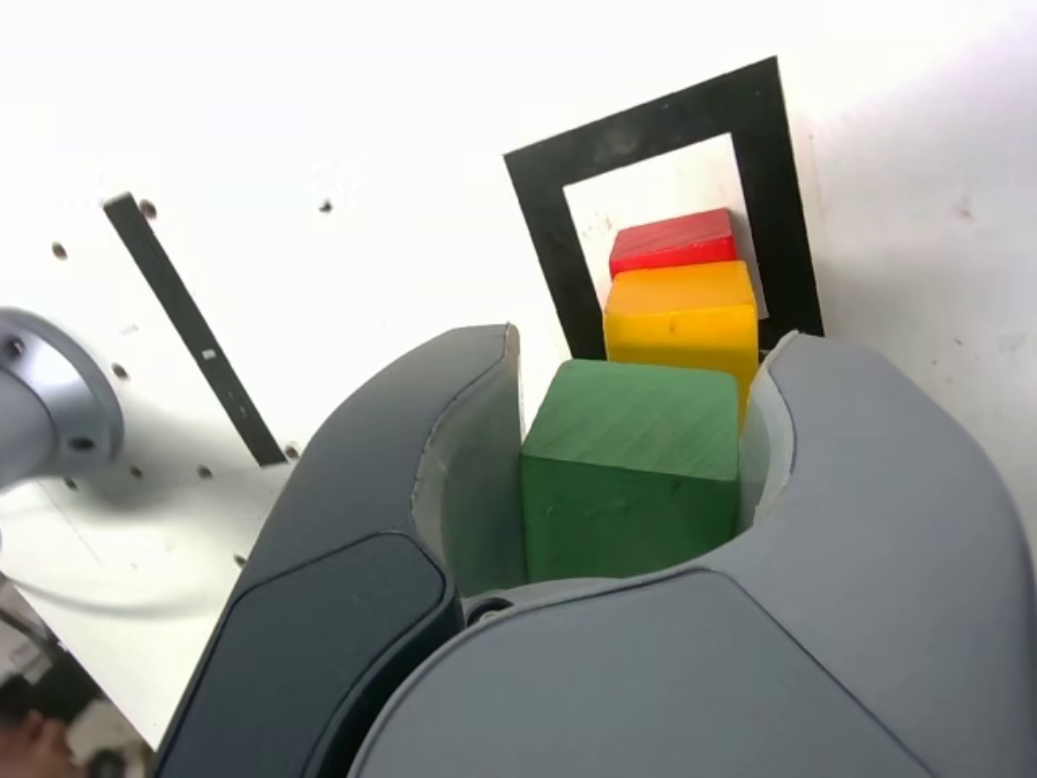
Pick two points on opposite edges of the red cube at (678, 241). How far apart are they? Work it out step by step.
Physical span ≈ 4.1 cm
Opposite edges: (611, 251), (735, 233)
Apparent span = √((735 - 611)² + (251 - 233)²) = 125 px
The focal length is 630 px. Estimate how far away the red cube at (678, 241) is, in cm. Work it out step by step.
Distance from the camera = focal length · physical span / apparent span = 630 · 4.1 / 125 = 20.7 cm
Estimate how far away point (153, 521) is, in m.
0.393
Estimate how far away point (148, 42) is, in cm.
25.0
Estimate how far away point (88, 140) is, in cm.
27.7
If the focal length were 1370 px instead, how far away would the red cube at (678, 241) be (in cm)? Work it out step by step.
Distance from the camera = focal length · physical span / apparent span = 1370 · 4.1 / 125 = 44.9 cm
